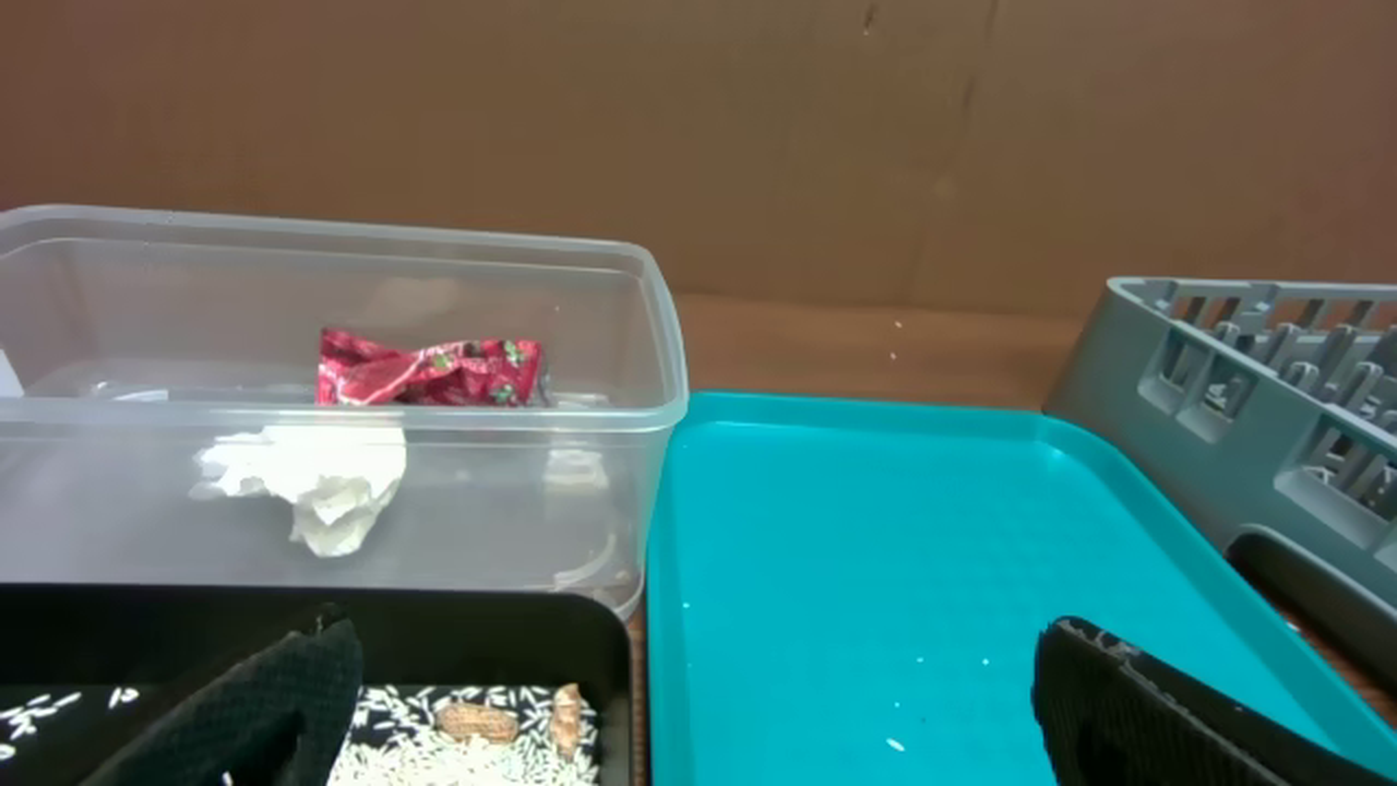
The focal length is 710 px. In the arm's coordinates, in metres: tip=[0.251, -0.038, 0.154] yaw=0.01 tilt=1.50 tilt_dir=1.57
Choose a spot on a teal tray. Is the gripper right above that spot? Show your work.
Teal tray: at (885, 533)
Where the gripper would land: below the image
Error right in the image ≈ 0.122 m
Error up in the image ≈ 0.222 m
Image right, in the arm's axes = (cos(yaw), sin(yaw)) = (cos(0.01), sin(0.01)) = (1.000, 0.010)
Image up, in the arm's axes = (-sin(yaw), cos(yaw)) = (-0.010, 1.000)
Move = error right × image right + error up × image up = 0.122 × (1.000, 0.010) + 0.222 × (-0.010, 1.000) = (0.120, 0.223) m
Goal = tip + move = (0.251, -0.038) + (0.120, 0.223) = (0.371, 0.185) m
Length of the move = √(0.120² + 0.223²) = 0.253 m
Lined up (within 0.02 m)? 0.253 ≥ 0.02, so no
